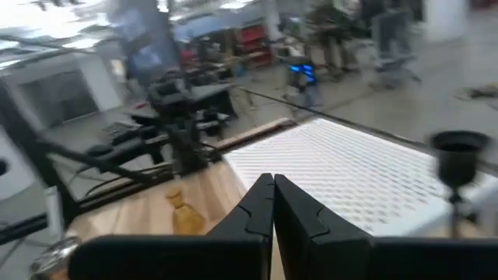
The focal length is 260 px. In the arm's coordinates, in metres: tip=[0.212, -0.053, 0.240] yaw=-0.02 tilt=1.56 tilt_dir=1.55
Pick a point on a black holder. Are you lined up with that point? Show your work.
Black holder: pixel (459, 159)
Going straight down, the gripper lands: below the picture
Offset right in the picture ~ 0.113 m
Offset up in the picture ~ 0.047 m
Picture right, in the arm's axes = (cos(yaw), sin(yaw)) = (cos(-0.02), sin(-0.02)) = (1.000, -0.020)
Picture up, in the arm's axes = (-sin(yaw), cos(yaw)) = (0.020, 1.000)
Move = offset right * picture right + offset up * picture up = 0.113 * (1.000, -0.020) + 0.047 * (0.020, 1.000) = (0.114, 0.045) m
Goal = tip + move = (0.212, -0.053) + (0.114, 0.045) = (0.326, -0.008) m
Length of the move = sqrt(0.114**2 + 0.045**2) = 0.123 m
Lined up (within 0.02 m)? 0.123 >= 0.02, so no
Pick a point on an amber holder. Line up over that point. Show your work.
Amber holder: pixel (184, 218)
Going straight down, the gripper lands: below the picture
Offset right in the picture ~ -0.208 m
Offset up in the picture ~ 0.329 m
Picture right, in the arm's axes = (cos(yaw), sin(yaw)) = (cos(-0.02), sin(-0.02)) = (1.000, -0.020)
Picture up, in the arm's axes = (-sin(yaw), cos(yaw)) = (0.020, 1.000)
Move = offset right * picture right + offset up * picture up = -0.208 * (1.000, -0.020) + 0.329 * (0.020, 1.000) = (-0.201, 0.333) m
Goal = tip + move = (0.212, -0.053) + (-0.201, 0.333) = (0.011, 0.280) m
Length of the move = sqrt((-0.201)**2 + 0.333**2) = 0.389 m
Already lined up (within 0.02 m)? 0.389 >= 0.02, so no
